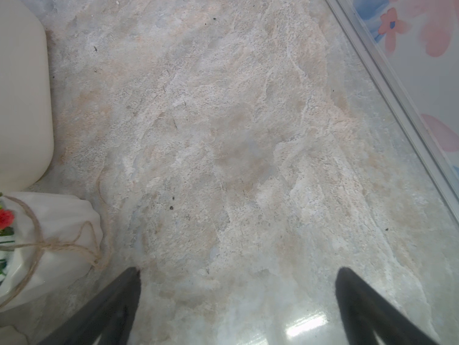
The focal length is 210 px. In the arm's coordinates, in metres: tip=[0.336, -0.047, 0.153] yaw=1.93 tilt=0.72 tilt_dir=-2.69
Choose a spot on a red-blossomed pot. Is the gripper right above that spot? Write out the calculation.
Red-blossomed pot: at (61, 211)
Going straight down, the gripper lands at: (252, 244)
Gap right in the image ≈ -0.189 m
Gap up in the image ≈ 0.031 m
Image right, in the arm's axes = (cos(yaw), sin(yaw)) = (cos(1.93), sin(1.93)) = (-0.352, 0.936)
Image up, in the arm's axes = (-sin(yaw), cos(yaw)) = (-0.936, -0.352)
Move = gap right · image right + gap up · image up = -0.189 · (-0.352, 0.936) + 0.031 · (-0.936, -0.352) = (0.038, -0.188) m
Target = tip + move = (0.336, -0.047) + (0.038, -0.188) = (0.374, -0.235) m
Length of the move = √(0.038² + (-0.188)²) = 0.192 m
Lined up (within 0.02 m)? 0.192 ≥ 0.02, so no
